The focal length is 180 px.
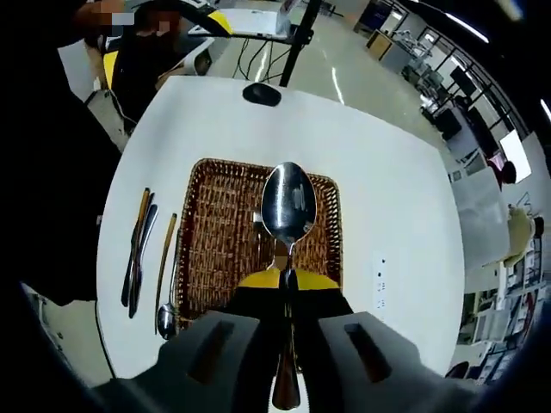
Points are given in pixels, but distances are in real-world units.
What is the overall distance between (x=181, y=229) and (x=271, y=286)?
19.9 cm

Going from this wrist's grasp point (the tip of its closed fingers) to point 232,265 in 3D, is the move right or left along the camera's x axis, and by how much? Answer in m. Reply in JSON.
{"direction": "left", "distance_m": 0.097}

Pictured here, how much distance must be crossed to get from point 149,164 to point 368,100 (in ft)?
8.788

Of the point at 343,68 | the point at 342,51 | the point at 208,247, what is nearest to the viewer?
the point at 208,247

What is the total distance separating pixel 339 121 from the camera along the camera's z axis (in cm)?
48.3

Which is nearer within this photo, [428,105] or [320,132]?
[320,132]

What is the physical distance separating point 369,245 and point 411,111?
356.3 cm

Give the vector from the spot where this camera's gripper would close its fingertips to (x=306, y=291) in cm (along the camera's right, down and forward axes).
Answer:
(0.0, -0.4, -4.4)

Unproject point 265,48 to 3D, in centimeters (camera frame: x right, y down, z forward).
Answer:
(-28.4, -209.7, 205.3)

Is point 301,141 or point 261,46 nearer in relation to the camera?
point 301,141

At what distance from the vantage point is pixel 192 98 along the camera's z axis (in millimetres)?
378

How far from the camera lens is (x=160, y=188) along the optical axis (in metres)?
0.283

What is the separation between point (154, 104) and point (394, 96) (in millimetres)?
3584

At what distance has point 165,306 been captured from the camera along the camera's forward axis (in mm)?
208

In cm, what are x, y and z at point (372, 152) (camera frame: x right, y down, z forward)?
(25.1, -11.2, 47.3)

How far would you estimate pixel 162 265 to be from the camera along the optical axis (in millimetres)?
236

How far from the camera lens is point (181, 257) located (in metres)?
0.231

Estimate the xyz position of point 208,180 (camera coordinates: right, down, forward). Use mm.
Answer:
(-139, -21, 311)

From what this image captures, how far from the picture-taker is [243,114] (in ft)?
1.308

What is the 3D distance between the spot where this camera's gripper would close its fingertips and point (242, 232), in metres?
0.186

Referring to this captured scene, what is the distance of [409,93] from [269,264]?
15.461 feet

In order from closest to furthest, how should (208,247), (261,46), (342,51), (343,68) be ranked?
(208,247), (261,46), (343,68), (342,51)

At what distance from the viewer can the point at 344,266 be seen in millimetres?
324

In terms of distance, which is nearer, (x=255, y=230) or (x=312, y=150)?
(x=255, y=230)

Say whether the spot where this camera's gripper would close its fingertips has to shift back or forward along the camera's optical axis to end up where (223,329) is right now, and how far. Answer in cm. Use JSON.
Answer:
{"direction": "back", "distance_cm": 7.5}

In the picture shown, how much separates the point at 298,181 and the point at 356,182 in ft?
1.011

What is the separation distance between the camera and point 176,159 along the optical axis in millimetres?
312
